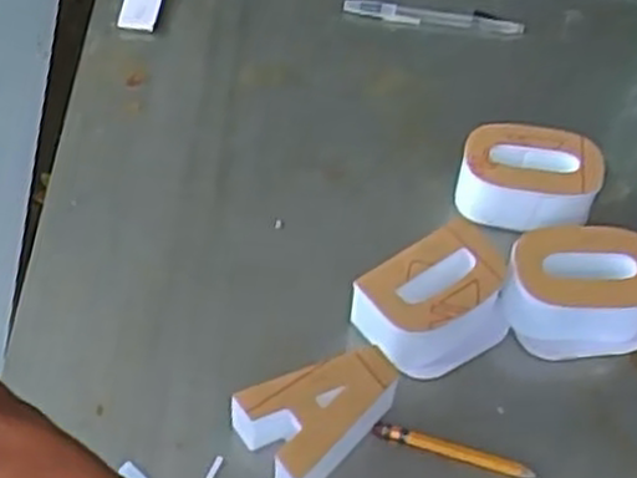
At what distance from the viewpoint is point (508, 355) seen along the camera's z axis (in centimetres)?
55.6

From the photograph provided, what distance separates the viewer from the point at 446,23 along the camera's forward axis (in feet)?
2.361

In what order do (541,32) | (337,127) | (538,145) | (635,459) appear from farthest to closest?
1. (541,32)
2. (337,127)
3. (538,145)
4. (635,459)

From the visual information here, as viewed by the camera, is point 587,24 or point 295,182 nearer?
point 295,182

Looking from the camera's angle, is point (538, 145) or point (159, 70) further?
point (159, 70)

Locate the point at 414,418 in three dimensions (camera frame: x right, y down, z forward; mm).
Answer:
(55, 102, 525)

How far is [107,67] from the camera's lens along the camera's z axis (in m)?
0.684

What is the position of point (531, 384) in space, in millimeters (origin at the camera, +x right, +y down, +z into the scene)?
(125, 85, 548)

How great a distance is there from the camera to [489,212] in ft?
1.943

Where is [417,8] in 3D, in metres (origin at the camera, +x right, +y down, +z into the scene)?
(0.077, -0.180, 0.723)

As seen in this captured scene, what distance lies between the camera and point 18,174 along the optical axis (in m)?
1.713

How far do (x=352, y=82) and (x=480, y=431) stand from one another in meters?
0.282

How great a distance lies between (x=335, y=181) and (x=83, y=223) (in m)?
0.170

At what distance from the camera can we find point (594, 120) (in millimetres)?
696

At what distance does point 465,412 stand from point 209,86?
0.299m

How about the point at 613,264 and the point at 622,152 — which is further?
the point at 622,152

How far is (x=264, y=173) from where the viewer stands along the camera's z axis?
24.32 inches

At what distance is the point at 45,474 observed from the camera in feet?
0.812

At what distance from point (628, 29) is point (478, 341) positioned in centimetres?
32.4

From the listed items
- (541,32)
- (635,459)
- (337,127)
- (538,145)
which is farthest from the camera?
(541,32)

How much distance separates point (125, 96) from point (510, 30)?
298 millimetres

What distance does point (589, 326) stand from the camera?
0.557m

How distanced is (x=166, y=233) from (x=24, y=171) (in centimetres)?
121.7
